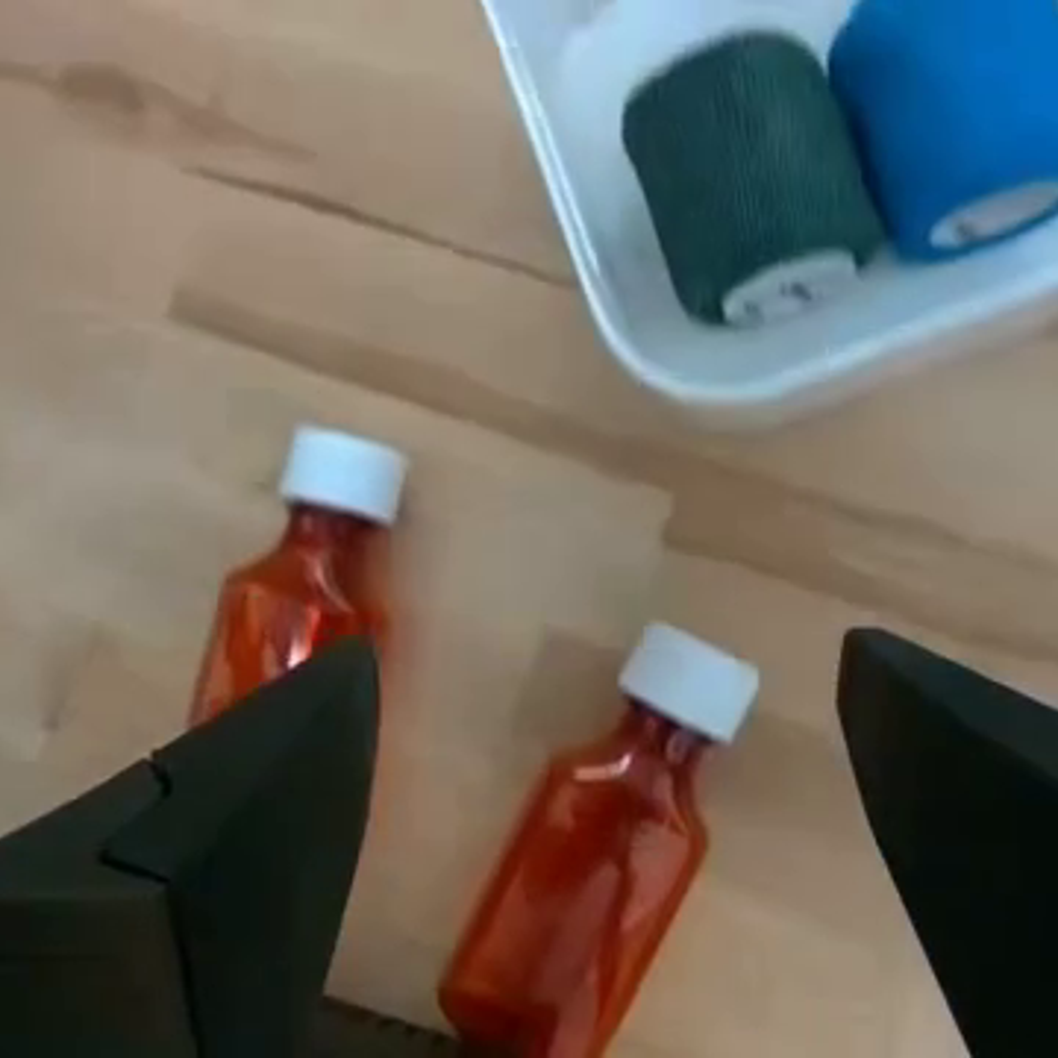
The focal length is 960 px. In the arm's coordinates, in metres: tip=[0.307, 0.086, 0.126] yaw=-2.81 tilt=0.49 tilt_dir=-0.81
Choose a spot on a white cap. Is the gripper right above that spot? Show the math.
White cap: at (686, 680)
Going straight down, the gripper lands at: (699, 648)
Gap right in the picture ≈ -0.004 m
Gap up in the picture ≈ -0.007 m
Picture right, in the arm's axes = (cos(yaw), sin(yaw)) = (cos(-2.81), sin(-2.81)) = (-0.946, -0.326)
Picture up, in the arm's axes = (-sin(yaw), cos(yaw)) = (0.326, -0.946)
Move = gap right × picture right + gap up × picture up = -0.004 × (-0.946, -0.326) + (-0.007) × (0.326, -0.946) = (0.002, 0.008) m
New position = tip + move = (0.307, 0.086) + (0.002, 0.008) = (0.309, 0.094) m
Length of the move = √(0.002² + 0.008²) = 0.008 m
Lined up (within 0.02 m)? 0.008 < 0.02, so yes
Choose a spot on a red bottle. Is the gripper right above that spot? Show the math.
Red bottle: at (601, 862)
Going straight down, the gripper lands at: (699, 648)
Gap right in the picture ≈ -0.024 m
Gap up in the picture ≈ -0.050 m
Picture right, in the arm's axes = (cos(yaw), sin(yaw)) = (cos(-2.81), sin(-2.81)) = (-0.946, -0.326)
Picture up, in the arm's axes = (-sin(yaw), cos(yaw)) = (0.326, -0.946)
Move = gap right × picture right + gap up × picture up = -0.024 × (-0.946, -0.326) + (-0.050) × (0.326, -0.946) = (0.006, 0.055) m
New position = tip + move = (0.307, 0.086) + (0.006, 0.055) = (0.313, 0.141) m
Length of the move = √(0.006² + 0.055²) = 0.055 m
Lined up (within 0.02 m)? 0.055 ≥ 0.02, so no
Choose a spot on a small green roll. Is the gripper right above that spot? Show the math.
Small green roll: at (739, 145)
Going straight down, the gripper lands at: (699, 648)
Gap right in the picture ≈ 0.011 m
Gap up in the picture ≈ 0.108 m
Picture right, in the arm's axes = (cos(yaw), sin(yaw)) = (cos(-2.81), sin(-2.81)) = (-0.946, -0.326)
Picture up, in the arm's axes = (-sin(yaw), cos(yaw)) = (0.326, -0.946)
Move = gap right × picture right + gap up × picture up = 0.011 × (-0.946, -0.326) + 0.108 × (0.326, -0.946) = (0.025, -0.106) m
New position = tip + move = (0.307, 0.086) + (0.025, -0.106) = (0.332, -0.020) m
Length of the move = √(0.025² + (-0.106)²) = 0.109 m
Lined up (within 0.02 m)? 0.109 ≥ 0.02, so no
